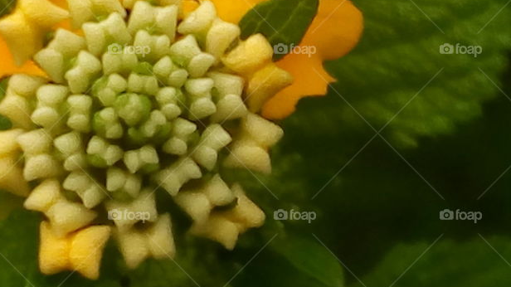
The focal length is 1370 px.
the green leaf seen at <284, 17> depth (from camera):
6.5 cm
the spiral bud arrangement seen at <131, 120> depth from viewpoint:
6.3 cm
